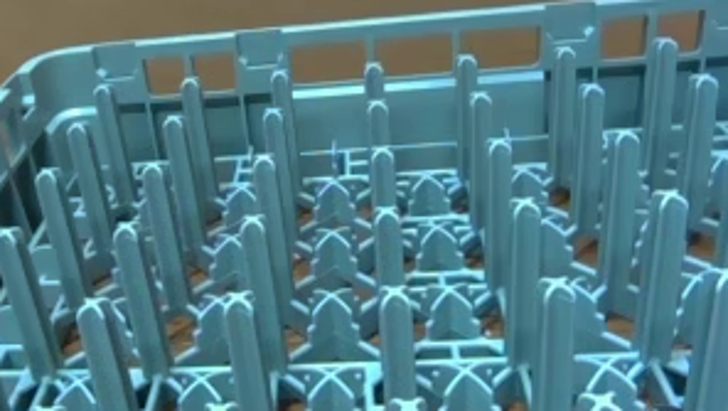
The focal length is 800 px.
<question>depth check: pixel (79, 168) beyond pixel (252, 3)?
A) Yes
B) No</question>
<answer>B</answer>
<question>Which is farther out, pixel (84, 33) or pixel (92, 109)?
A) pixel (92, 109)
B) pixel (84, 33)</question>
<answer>B</answer>
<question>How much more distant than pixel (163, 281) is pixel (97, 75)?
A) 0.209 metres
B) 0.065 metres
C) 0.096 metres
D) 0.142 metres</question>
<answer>C</answer>
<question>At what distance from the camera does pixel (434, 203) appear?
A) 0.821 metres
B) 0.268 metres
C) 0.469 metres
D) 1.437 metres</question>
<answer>C</answer>
